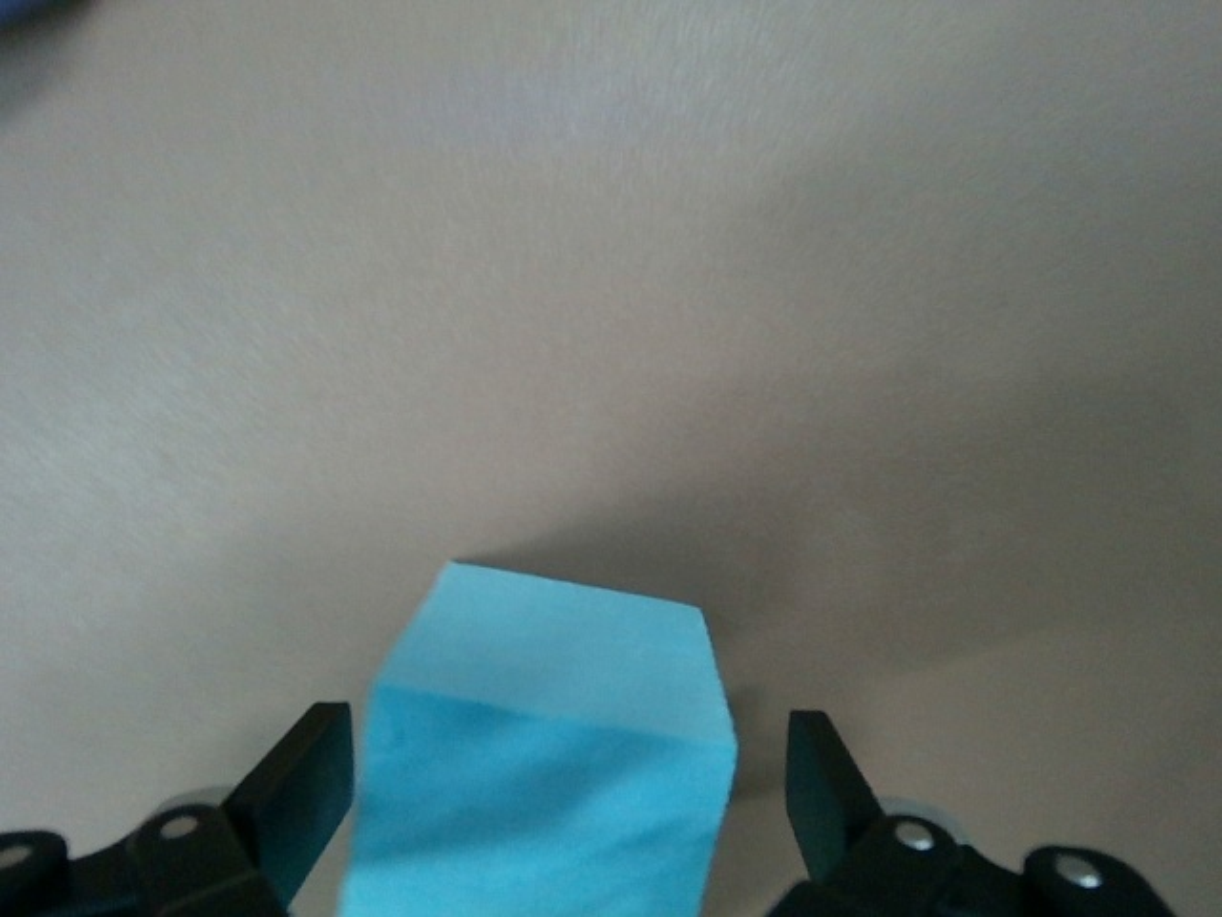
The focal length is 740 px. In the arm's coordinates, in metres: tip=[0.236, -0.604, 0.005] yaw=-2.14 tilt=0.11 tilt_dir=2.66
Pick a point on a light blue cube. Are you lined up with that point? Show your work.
Light blue cube: pixel (543, 755)
Where the gripper would land: (570, 746)
Error right in the image ≈ -0.001 m
Error up in the image ≈ 0.024 m
Image right, in the arm's axes = (cos(yaw), sin(yaw)) = (cos(-2.14), sin(-2.14)) = (-0.539, -0.842)
Image up, in the arm's axes = (-sin(yaw), cos(yaw)) = (0.842, -0.539)
Move = error right * image right + error up * image up = -0.001 * (-0.539, -0.842) + 0.024 * (0.842, -0.539) = (0.021, -0.012) m
Target = tip + move = (0.236, -0.604) + (0.021, -0.012) = (0.257, -0.616) m
Length of the move = sqrt(0.021^2 + (-0.012)^2) = 0.024 m
Lined up (within 0.02 m)? 0.024 >= 0.02, so no
